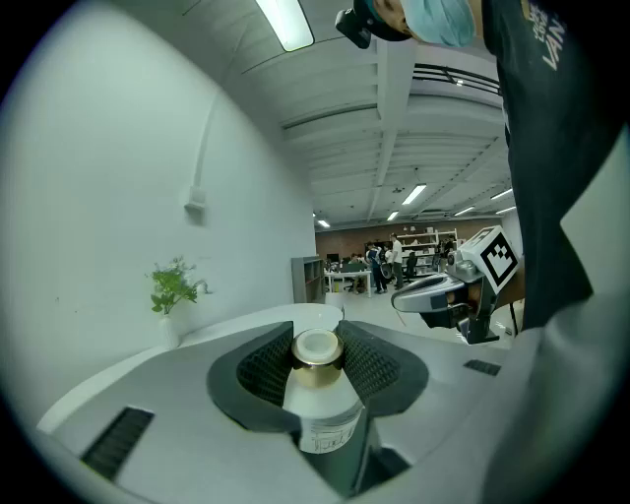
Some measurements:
> From the camera, how far is the spot at pixel <353, 273>? Round it. Spell it out.
Four hundred thirty-eight centimetres
> Can you measure the spot at pixel <353, 273> to the spot at pixel <265, 234>? Round it. Spell it out.
Three hundred sixty-five centimetres
> How far off is the spot at pixel <432, 156> from whoever took this picture? Round it. Spell it out.
Two hundred twenty centimetres
> What's the distance to the spot at pixel <385, 158> from the camera position? Round it. Spell it out.
Two hundred seventeen centimetres
> Which sits closer to the camera, the spot at pixel <356, 283> or the spot at pixel <309, 307>, in this frame?
The spot at pixel <309, 307>
> the depth at the spot at pixel <395, 364>? Round it. Spell it out.
Five centimetres
